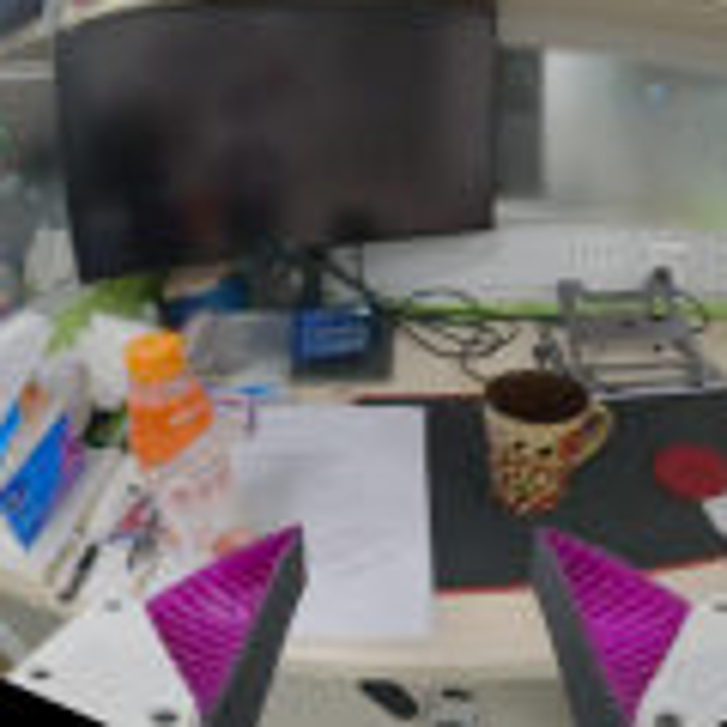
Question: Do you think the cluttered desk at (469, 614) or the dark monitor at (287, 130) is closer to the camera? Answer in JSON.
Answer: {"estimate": "cluttered desk"}

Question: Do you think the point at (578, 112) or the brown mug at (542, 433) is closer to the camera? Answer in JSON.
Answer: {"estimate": "brown mug at (542, 433)"}

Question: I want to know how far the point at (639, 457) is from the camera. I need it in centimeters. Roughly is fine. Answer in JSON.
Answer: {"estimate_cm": 51}

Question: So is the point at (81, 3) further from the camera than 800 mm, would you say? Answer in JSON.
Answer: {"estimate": false}

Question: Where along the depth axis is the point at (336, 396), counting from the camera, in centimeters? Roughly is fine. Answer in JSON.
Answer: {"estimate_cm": 67}

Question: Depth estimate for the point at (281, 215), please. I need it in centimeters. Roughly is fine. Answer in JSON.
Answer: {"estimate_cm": 67}

